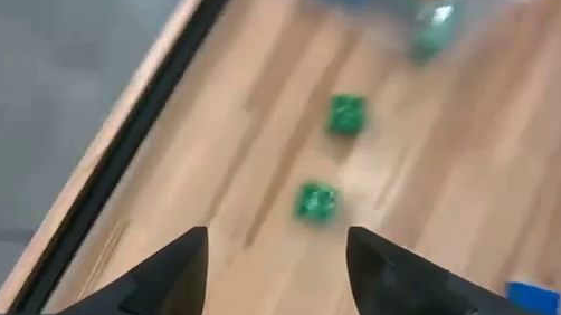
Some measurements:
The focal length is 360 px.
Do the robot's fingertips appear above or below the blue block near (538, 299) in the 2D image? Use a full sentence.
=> In the 2D image, the robot's fingertips are above the blue block near (538, 299).
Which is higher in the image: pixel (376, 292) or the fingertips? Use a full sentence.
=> In the image, the fingertips appear higher than pixel (376, 292).
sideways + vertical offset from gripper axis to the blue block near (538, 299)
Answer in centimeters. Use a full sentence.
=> To center the blue block near (538, 299) on the tool axis, the gripper moves 24.3 cm to the right and 14.9 cm down.
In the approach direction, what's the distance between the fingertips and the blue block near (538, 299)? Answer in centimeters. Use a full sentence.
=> The remaining forward travel before the fingers are even with the blue block near (538, 299) is 16.4 cm.
